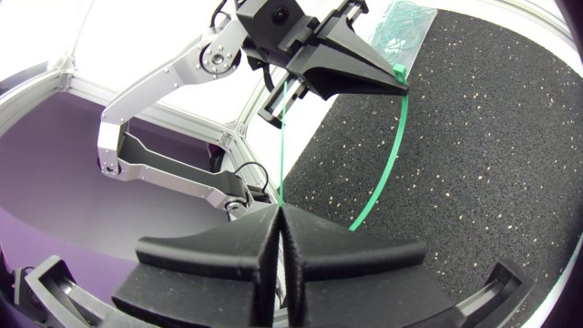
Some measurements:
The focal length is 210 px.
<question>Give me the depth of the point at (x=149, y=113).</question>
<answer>roughly 23.6 inches</answer>
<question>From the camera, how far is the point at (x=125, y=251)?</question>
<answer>roughly 34.7 inches</answer>
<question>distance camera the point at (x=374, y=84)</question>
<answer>roughly 5.8 inches</answer>
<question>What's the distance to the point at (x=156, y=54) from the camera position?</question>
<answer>roughly 21.3 inches</answer>
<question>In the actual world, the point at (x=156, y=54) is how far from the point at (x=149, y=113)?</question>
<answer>roughly 8.1 inches</answer>
